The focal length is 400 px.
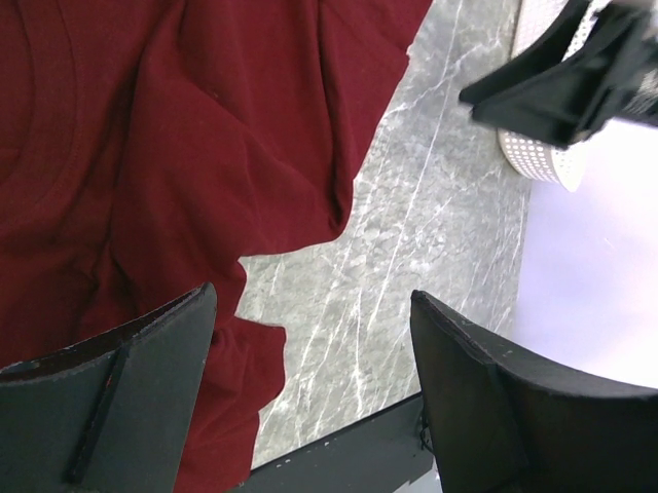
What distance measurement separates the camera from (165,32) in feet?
0.751

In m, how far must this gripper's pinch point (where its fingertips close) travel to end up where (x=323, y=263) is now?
0.221

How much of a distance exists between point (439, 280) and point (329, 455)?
0.262m

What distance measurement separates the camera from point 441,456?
0.353ft

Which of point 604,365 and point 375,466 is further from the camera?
point 604,365

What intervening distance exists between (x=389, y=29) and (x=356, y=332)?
30.4cm

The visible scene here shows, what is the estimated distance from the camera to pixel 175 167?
218 mm

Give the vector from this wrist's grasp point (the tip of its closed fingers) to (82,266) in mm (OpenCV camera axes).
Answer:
(-126, -8, 66)

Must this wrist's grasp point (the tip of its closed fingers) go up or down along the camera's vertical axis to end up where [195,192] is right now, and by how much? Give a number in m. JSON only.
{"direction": "up", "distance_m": 0.049}

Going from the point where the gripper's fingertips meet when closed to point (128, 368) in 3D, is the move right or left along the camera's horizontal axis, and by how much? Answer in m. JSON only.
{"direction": "left", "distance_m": 0.037}

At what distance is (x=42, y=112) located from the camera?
19.8cm

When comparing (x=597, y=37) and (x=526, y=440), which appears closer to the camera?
(x=526, y=440)

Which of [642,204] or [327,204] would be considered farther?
[642,204]

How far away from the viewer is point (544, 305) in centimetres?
80.1

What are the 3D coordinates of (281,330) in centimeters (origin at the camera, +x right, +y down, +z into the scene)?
(-3.9, 6.8, 33.8)

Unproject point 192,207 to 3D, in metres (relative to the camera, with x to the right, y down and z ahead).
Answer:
(-0.074, -0.023, 0.222)

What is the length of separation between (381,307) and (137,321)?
1.198 feet

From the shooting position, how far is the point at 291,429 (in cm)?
36.7

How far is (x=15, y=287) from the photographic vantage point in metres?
0.197

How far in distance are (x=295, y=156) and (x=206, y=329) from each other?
0.211 meters

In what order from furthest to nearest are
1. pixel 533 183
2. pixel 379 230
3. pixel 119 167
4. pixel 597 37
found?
pixel 533 183, pixel 379 230, pixel 597 37, pixel 119 167

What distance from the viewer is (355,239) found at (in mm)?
401

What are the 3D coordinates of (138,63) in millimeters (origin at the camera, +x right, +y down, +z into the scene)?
(-108, -106, 227)

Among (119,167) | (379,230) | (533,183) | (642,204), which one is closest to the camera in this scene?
(119,167)

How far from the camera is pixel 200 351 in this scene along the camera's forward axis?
134mm

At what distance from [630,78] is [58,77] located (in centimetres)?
37.6

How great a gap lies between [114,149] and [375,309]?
11.98 inches
